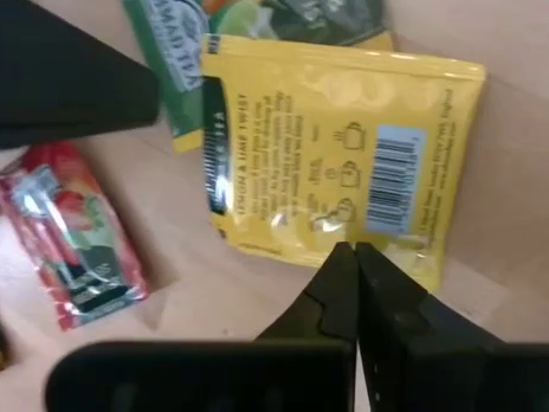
Input: Judging by the image, which way, down or up, should the yellow sachet near <337, 122> go to reach the red sachet near <45, 192>?
Output: down
Input: To get the yellow sachet near <337, 122> over to the red sachet near <45, 192>, would it have to go right or left in the image?
Output: left
Input: Seen from the camera, does the yellow sachet near <337, 122> appear farther or closer than the red sachet near <45, 192>?
Output: closer
